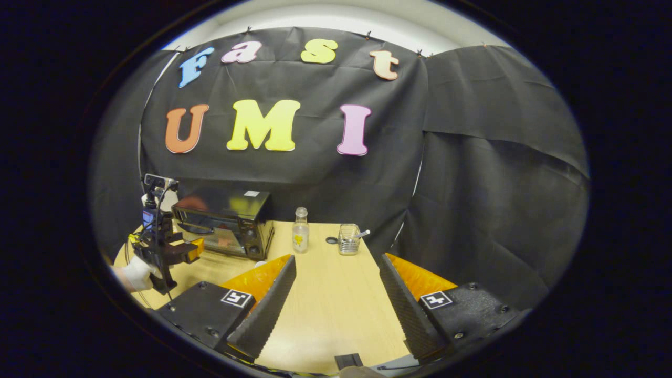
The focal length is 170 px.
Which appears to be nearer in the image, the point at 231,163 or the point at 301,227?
the point at 301,227

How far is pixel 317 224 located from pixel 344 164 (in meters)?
0.363

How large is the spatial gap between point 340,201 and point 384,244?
1.531 feet

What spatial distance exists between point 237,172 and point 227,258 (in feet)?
1.618

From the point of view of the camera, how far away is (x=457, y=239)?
0.592 m

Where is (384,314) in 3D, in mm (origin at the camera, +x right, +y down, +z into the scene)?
(130, 373, 328)

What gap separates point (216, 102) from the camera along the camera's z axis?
0.572m

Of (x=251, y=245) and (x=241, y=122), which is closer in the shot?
(x=251, y=245)

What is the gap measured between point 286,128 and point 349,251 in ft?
2.221

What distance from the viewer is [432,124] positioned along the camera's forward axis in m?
0.722

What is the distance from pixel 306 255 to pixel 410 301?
1.821 feet

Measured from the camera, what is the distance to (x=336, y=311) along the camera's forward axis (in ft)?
1.118

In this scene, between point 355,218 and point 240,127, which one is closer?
point 240,127

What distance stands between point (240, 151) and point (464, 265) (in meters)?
1.231

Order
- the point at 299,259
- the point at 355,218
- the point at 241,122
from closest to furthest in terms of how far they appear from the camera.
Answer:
1. the point at 299,259
2. the point at 241,122
3. the point at 355,218

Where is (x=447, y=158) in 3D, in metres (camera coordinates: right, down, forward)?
(0.532, -0.188, 0.668)

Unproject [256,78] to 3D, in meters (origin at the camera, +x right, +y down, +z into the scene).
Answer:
(-0.414, -0.674, 0.596)

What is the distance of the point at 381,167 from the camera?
85.1 cm

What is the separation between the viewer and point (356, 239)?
1.916 feet

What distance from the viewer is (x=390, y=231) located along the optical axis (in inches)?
39.09

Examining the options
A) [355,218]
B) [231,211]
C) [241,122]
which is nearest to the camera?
[231,211]

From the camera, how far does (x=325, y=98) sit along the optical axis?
0.705m

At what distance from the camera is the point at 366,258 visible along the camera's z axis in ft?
1.907
